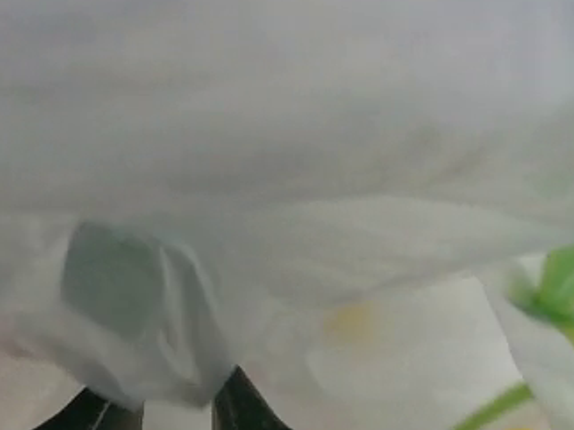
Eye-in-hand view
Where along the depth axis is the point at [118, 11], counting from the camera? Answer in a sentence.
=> Its depth is about 20.4cm.
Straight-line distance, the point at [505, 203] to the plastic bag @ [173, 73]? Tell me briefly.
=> Around 11.2cm.
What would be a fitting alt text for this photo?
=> A blurry close-up of thin whitish film hanging over dark gripper tips, with a pale surface and green patterns behind it.
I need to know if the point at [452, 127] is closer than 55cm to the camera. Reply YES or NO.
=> YES
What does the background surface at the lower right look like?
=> It is a pale, whitish surface with bright green markings and a soft yellow patch.
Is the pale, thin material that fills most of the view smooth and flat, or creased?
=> Creased and draped
